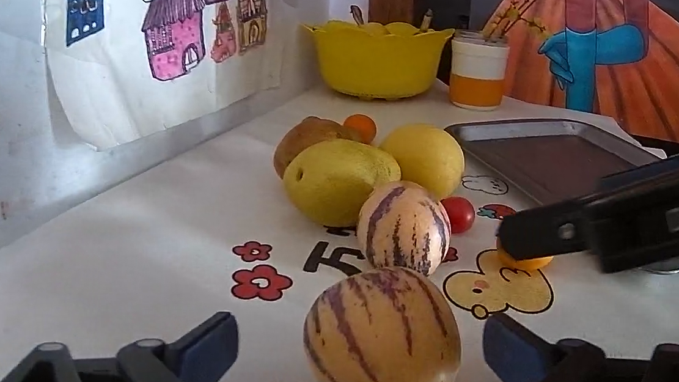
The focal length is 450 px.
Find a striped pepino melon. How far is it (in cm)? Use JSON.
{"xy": [382, 344], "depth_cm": 13.0}
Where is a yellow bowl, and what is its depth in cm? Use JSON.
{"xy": [392, 62], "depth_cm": 56.1}
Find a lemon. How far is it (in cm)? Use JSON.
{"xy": [429, 159], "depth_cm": 29.4}
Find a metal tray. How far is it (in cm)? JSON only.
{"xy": [552, 159], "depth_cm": 42.4}
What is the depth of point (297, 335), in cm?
18.9
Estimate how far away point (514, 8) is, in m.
0.850
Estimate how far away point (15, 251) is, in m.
0.178
